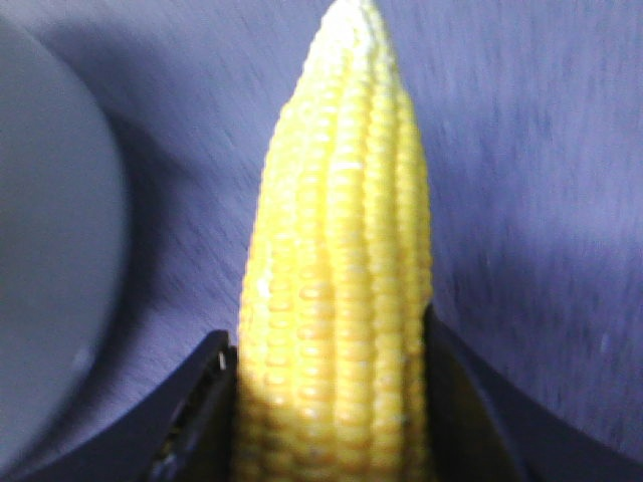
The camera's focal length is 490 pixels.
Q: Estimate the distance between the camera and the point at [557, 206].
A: 0.207 m
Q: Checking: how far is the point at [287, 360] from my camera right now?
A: 0.088 m
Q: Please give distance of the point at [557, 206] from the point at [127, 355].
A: 0.207 m
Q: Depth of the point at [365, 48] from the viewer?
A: 0.117 m
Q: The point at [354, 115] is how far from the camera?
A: 0.108 m
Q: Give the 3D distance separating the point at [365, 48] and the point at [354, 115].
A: 0.020 m
